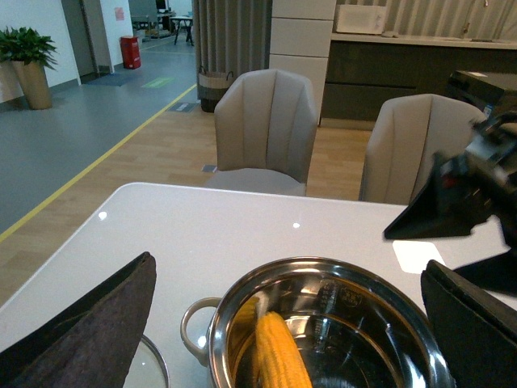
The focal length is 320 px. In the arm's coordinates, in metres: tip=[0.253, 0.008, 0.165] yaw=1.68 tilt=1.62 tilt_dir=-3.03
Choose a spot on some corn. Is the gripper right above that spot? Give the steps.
Corn: at (279, 357)
Where the gripper would land: below the image
Offset right in the image ≈ 0.020 m
Offset up in the image ≈ 0.133 m
Image right, in the arm's axes = (cos(yaw), sin(yaw)) = (cos(1.68), sin(1.68)) = (-0.109, 0.994)
Image up, in the arm's axes = (-sin(yaw), cos(yaw)) = (-0.994, -0.109)
Move = offset right · image right + offset up · image up = 0.020 · (-0.109, 0.994) + 0.133 · (-0.994, -0.109) = (-0.134, 0.005) m
New position = tip + move = (0.253, 0.008) + (-0.134, 0.005) = (0.119, 0.013) m
Distance to move = √((-0.134)² + 0.005²) = 0.134 m
Lined up (within 0.02 m)? 0.134 ≥ 0.02, so no
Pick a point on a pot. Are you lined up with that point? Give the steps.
Pot: at (361, 335)
Where the gripper would land: below the image
Offset right in the image ≈ 0.131 m
Offset up in the image ≈ 0.201 m
Image right, in the arm's axes = (cos(yaw), sin(yaw)) = (cos(1.68), sin(1.68)) = (-0.109, 0.994)
Image up, in the arm's axes = (-sin(yaw), cos(yaw)) = (-0.994, -0.109)
Move = offset right · image right + offset up · image up = 0.131 · (-0.109, 0.994) + 0.201 · (-0.994, -0.109) = (-0.214, 0.108) m
New position = tip + move = (0.253, 0.008) + (-0.214, 0.108) = (0.039, 0.116) m
Distance to move = √((-0.214)² + 0.108²) = 0.240 m
Lined up (within 0.02 m)? 0.240 ≥ 0.02, so no
